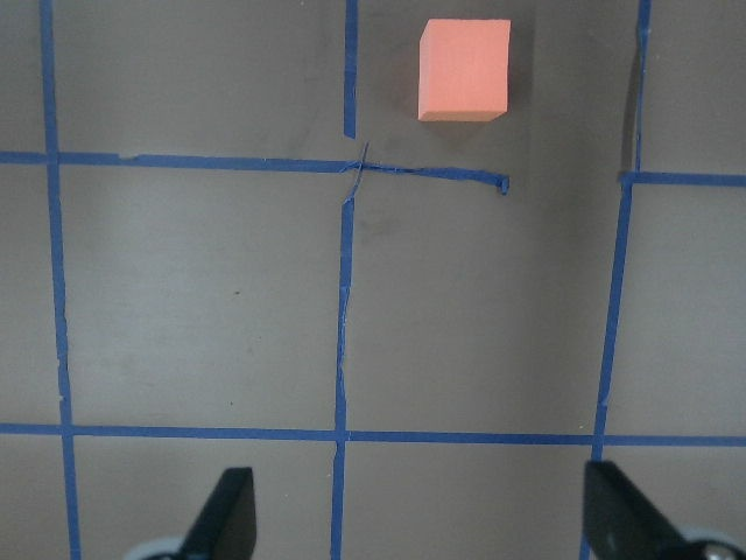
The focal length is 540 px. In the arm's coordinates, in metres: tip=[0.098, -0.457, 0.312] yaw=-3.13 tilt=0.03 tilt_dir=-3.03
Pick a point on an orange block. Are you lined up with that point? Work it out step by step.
Orange block: pixel (462, 51)
Where the gripper would land: (379, 310)
Offset right in the image: about 0.061 m
Offset up in the image: about 0.197 m
Image right, in the arm's axes = (cos(yaw), sin(yaw)) = (cos(-3.13), sin(-3.13)) = (-1.000, -0.012)
Image up, in the arm's axes = (-sin(yaw), cos(yaw)) = (0.012, -1.000)
Move = offset right * image right + offset up * image up = 0.061 * (-1.000, -0.012) + 0.197 * (0.012, -1.000) = (-0.059, -0.198) m
New position = tip + move = (0.098, -0.457) + (-0.059, -0.198) = (0.039, -0.655) m
Length of the move = sqrt((-0.059)^2 + (-0.198)^2) = 0.207 m
Lined up (within 0.02 m)? 0.207 >= 0.02, so no
